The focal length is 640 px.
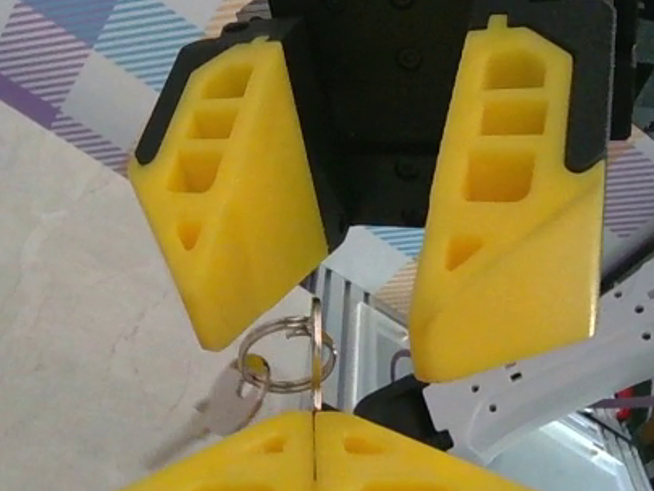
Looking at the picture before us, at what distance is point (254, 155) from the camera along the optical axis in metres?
0.122

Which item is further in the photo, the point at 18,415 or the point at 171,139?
the point at 18,415

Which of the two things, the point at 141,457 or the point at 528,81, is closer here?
the point at 528,81

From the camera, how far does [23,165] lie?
0.589 m

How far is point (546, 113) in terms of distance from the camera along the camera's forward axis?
0.105 metres

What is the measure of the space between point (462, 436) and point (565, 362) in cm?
8.7

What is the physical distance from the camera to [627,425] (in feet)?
3.330

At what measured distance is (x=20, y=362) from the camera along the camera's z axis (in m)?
0.461

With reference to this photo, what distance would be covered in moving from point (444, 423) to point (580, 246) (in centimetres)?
38.8

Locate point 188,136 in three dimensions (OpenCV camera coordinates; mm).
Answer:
(-28, -22, 125)

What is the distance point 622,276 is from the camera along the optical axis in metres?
0.757

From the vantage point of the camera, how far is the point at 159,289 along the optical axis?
0.596 meters

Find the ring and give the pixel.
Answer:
(270,349)

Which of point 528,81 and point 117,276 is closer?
point 528,81

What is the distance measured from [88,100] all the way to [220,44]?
610mm

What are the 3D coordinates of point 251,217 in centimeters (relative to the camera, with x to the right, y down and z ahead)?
(-1.4, -0.6, 12.1)

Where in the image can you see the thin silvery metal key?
[317, 360]

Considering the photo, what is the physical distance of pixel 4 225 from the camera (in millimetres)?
530

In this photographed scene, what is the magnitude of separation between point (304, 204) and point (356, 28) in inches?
1.70
